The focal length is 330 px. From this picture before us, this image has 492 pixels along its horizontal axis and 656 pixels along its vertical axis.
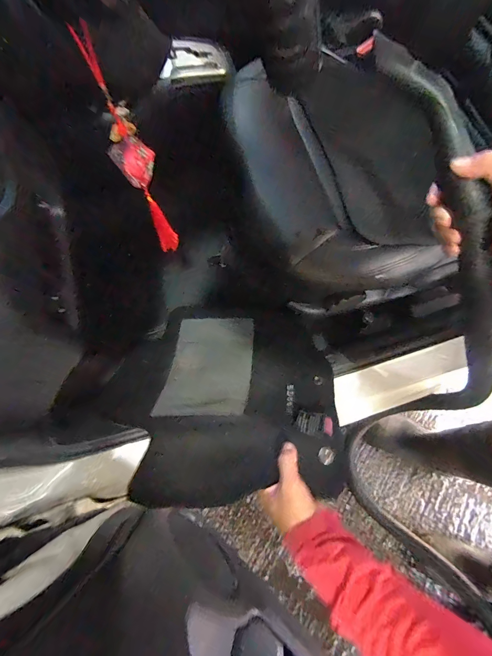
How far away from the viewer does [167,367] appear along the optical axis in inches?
27.29

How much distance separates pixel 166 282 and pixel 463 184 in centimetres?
57.4

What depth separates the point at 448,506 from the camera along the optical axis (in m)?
0.893

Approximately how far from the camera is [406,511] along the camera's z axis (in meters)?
0.887

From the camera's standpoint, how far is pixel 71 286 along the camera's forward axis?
64.1cm

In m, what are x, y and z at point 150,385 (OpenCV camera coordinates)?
(-0.191, 0.114, 0.653)

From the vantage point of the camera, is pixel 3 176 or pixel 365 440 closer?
pixel 3 176

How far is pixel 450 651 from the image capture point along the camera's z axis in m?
0.300

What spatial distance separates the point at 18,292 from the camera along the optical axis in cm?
57.4

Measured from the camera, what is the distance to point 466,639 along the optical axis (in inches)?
12.10

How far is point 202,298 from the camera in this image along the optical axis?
77.0 centimetres

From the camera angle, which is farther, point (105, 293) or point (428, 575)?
point (428, 575)

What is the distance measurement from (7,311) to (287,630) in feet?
2.121

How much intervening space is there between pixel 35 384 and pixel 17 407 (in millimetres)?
54

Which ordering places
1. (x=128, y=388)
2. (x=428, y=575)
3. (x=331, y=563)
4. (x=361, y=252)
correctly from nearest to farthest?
(x=331, y=563) < (x=361, y=252) < (x=128, y=388) < (x=428, y=575)

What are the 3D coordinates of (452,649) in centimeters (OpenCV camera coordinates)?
(19.0, 29.4, 30.0)

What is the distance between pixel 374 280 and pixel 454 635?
1.403 ft

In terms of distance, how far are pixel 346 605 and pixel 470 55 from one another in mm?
852

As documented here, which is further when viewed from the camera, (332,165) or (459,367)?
(459,367)

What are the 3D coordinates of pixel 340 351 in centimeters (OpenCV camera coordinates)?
(20.4, 5.1, 70.6)

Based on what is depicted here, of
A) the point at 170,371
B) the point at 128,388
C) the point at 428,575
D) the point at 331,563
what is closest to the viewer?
the point at 331,563

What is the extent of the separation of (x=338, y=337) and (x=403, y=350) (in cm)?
13.3

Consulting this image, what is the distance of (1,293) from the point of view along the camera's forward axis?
0.554m
